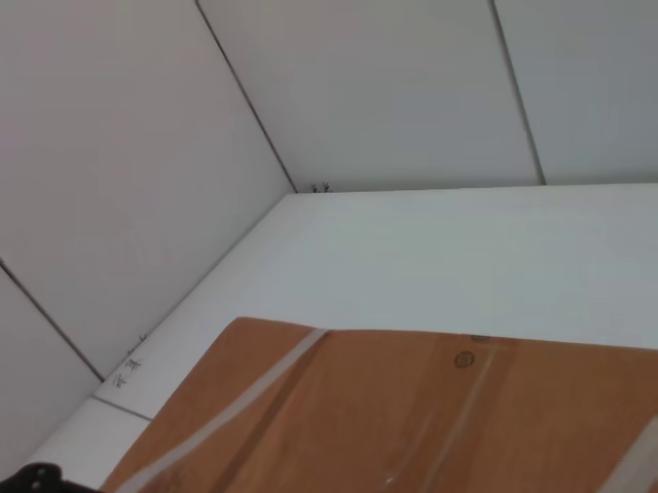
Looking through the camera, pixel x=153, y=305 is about 0.875 metres away.
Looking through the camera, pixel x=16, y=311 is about 0.740 metres away.
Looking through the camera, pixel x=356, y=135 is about 0.854 metres away.
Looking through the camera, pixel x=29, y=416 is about 0.764 metres away.
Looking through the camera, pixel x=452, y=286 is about 0.628 metres away.
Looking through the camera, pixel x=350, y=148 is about 0.882 metres away.
